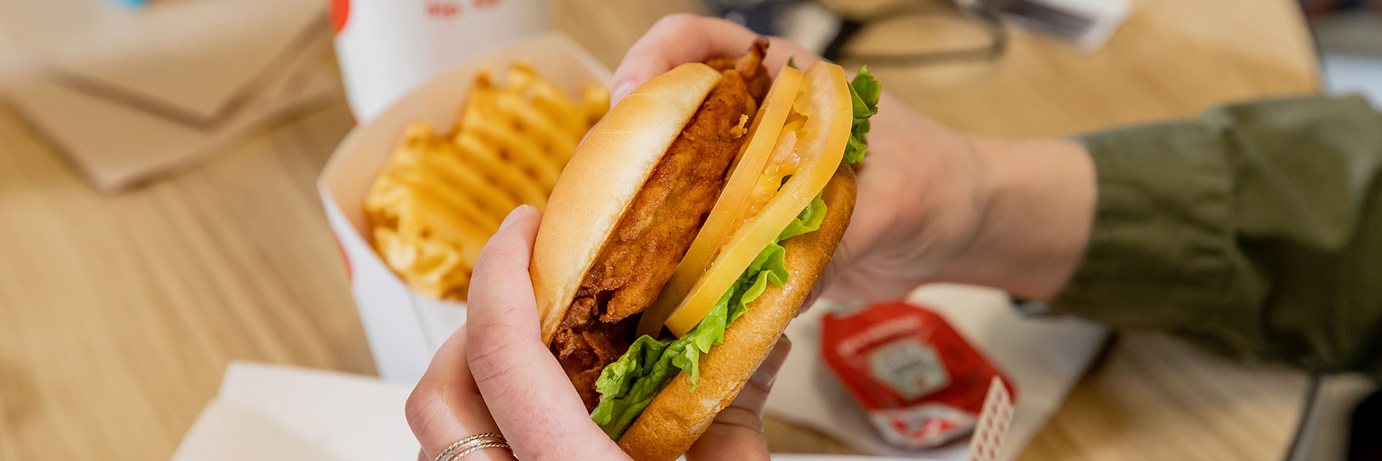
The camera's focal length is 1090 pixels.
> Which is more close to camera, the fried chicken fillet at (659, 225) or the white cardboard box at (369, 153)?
the fried chicken fillet
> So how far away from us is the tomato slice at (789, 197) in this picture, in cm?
about 31.3 centimetres
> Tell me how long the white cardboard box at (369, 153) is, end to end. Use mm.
about 128 millimetres
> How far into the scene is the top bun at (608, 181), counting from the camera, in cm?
about 31.0 centimetres
